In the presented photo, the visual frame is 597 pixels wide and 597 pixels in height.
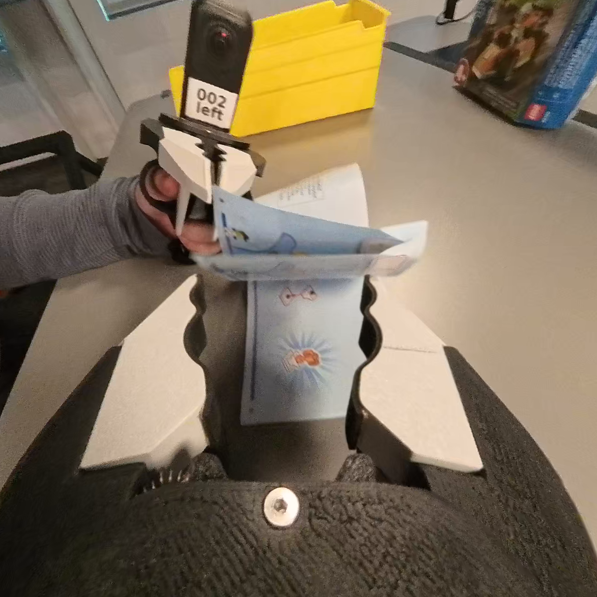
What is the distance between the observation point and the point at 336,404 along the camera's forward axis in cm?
17.6

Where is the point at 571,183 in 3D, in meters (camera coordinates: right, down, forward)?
(0.237, -0.101, 0.271)

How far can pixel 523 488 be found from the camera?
5.8cm

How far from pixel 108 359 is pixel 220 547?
0.06 metres

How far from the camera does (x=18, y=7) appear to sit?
1.75 meters

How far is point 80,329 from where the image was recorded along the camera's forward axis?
0.24 meters

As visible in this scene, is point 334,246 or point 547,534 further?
point 334,246

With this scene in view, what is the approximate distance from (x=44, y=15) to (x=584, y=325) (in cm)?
302.1

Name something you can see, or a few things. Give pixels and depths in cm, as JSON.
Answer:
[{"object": "yellow bin", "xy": [313, 64], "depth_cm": 39.0}, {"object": "grey table", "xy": [484, 235], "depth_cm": 24.6}, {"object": "light blue instruction booklet", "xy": [300, 354], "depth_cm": 20.1}, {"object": "blue lego box", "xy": [549, 34], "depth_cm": 29.7}, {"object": "grey sleeve", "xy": [27, 232], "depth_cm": 27.2}]

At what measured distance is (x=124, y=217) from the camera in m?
0.27

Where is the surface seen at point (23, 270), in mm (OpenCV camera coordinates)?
(-278, -29, 285)

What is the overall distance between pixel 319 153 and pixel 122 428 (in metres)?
0.39

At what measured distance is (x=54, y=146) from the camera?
1.33m

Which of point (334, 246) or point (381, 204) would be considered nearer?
point (334, 246)

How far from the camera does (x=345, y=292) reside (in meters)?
0.23

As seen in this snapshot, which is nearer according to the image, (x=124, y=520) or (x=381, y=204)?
(x=124, y=520)

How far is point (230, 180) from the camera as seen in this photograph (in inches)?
6.33

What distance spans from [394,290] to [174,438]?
0.19 metres
